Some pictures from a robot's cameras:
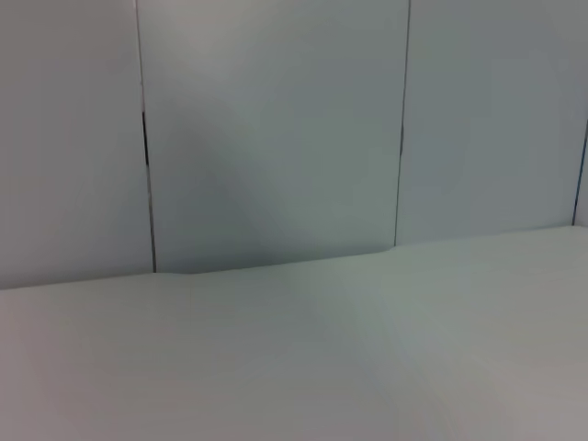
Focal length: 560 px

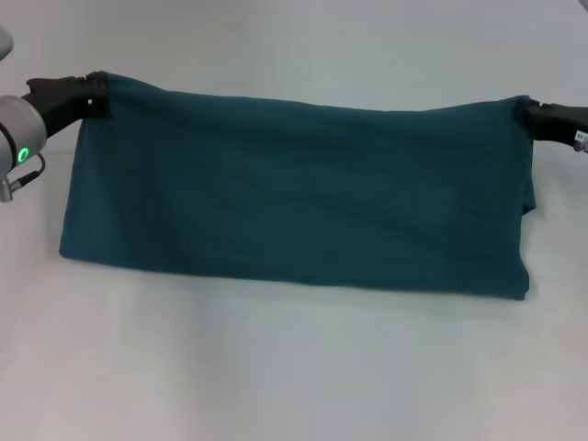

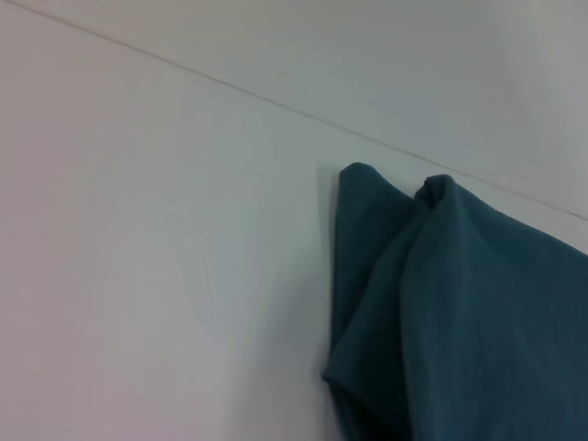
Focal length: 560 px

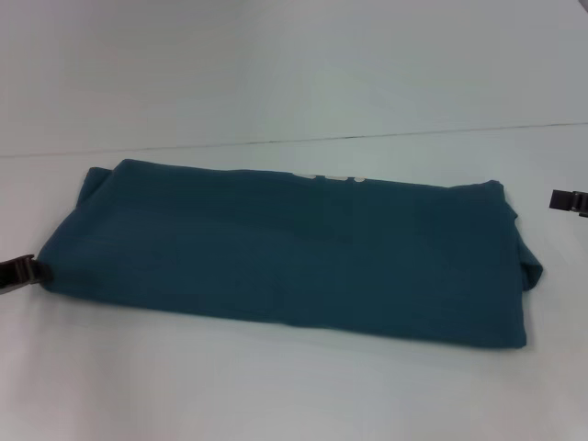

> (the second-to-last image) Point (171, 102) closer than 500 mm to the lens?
Yes
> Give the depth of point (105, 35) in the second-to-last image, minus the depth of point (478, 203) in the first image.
-674 mm
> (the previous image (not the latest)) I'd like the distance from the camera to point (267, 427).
217 mm
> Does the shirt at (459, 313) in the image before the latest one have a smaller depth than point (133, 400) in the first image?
Yes
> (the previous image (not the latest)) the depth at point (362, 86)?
404 mm
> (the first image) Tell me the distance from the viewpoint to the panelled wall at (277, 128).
831 mm
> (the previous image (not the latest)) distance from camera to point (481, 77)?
513 mm
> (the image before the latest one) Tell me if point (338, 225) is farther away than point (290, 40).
No
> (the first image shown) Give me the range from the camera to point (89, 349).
599 mm
